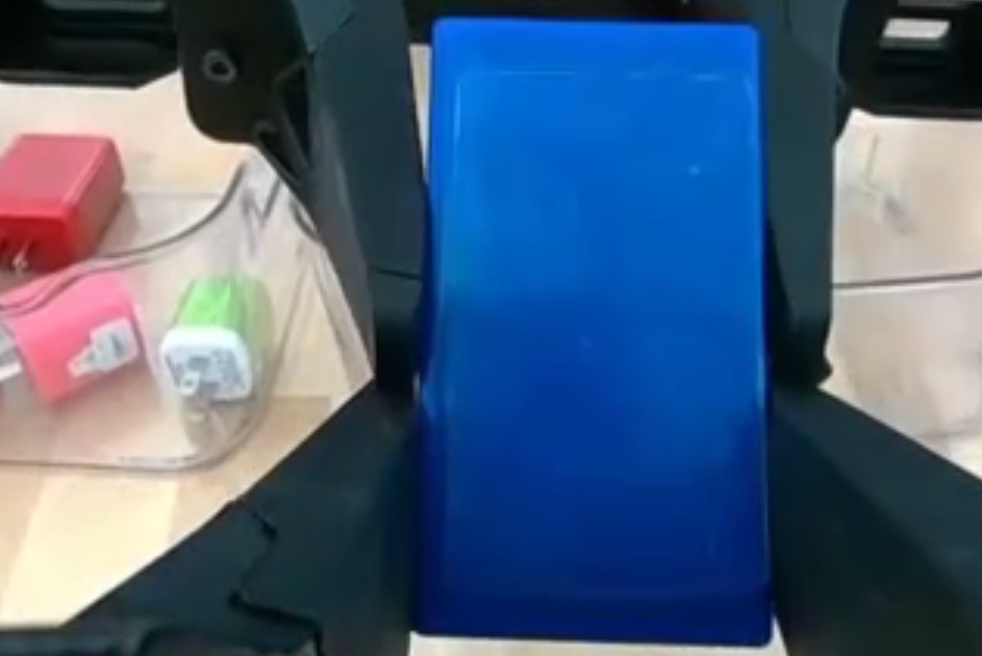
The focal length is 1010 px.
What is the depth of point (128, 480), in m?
0.334
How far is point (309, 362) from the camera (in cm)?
37.2
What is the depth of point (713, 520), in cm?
9.4
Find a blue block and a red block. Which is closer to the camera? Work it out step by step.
Blue block: pixel (595, 169), depth ≈ 10.4 cm
Red block: pixel (45, 203), depth ≈ 39.3 cm
Comparison: 10.4 < 39.3
Answer: blue block
